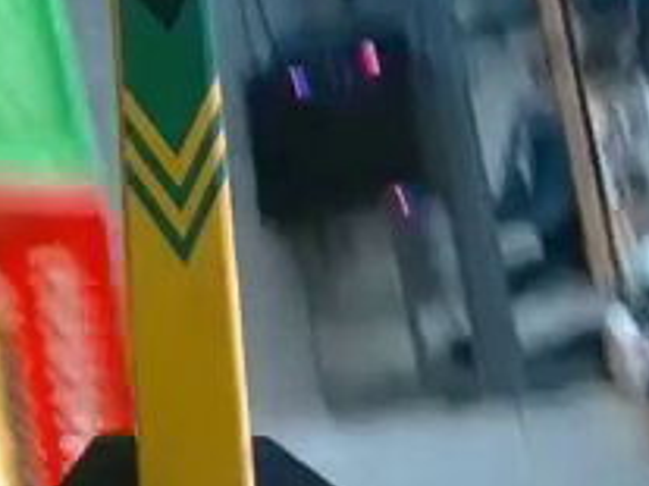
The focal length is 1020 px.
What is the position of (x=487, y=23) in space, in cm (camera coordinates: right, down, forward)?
(47.5, -67.1, 332.0)

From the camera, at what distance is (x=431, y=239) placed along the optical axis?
2.721 meters

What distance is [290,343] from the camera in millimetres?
2696

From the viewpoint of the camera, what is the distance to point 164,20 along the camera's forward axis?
8.9 centimetres

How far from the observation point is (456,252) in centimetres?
270.9

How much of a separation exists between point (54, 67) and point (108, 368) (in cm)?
8.8

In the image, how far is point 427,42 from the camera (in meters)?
2.776

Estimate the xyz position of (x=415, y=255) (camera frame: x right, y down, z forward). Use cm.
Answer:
(21.8, 3.4, 272.7)

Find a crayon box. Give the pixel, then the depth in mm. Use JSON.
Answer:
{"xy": [177, 205], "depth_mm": 86}

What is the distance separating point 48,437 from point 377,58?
253.0cm

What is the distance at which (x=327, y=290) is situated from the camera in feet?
9.084

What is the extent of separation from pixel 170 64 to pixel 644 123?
3563 millimetres

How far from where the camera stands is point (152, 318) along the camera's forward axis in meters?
0.084

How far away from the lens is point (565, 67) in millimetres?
3092
